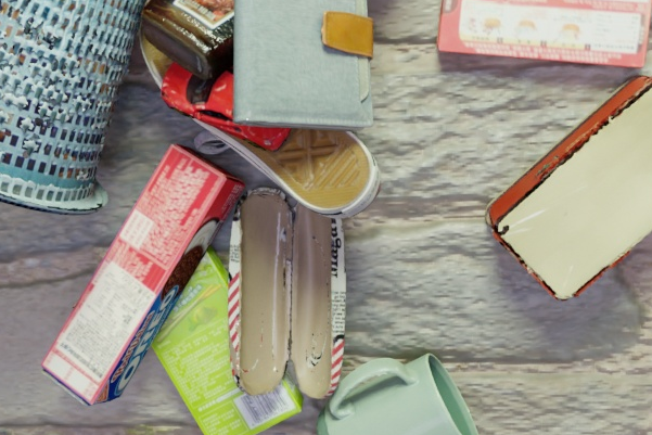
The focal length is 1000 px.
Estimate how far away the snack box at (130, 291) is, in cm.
78.5
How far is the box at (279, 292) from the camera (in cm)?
77.4
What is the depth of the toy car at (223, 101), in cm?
71.4
